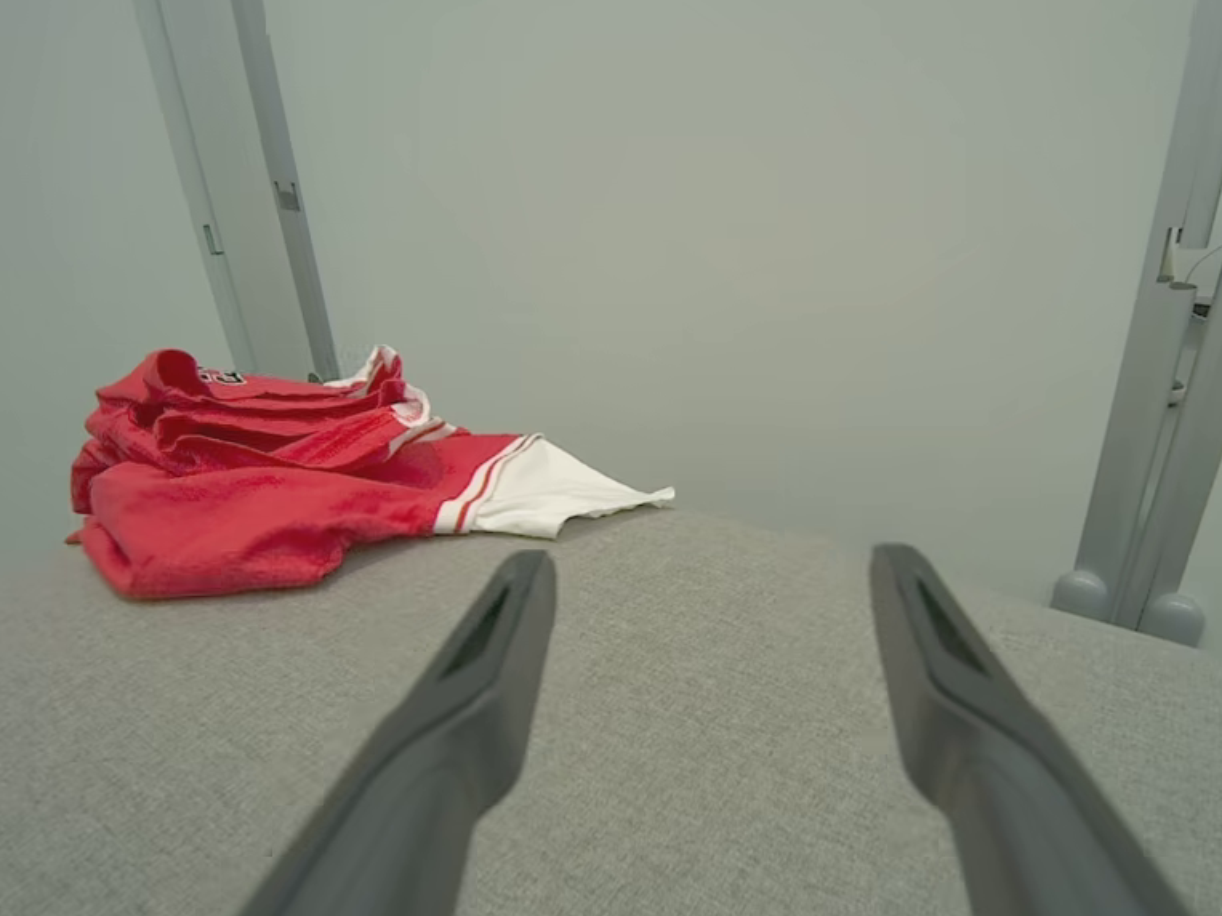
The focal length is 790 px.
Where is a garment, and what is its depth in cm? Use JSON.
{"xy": [282, 481], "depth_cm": 39.9}
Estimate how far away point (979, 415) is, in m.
0.62
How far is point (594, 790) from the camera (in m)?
0.26
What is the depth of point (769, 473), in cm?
75.9
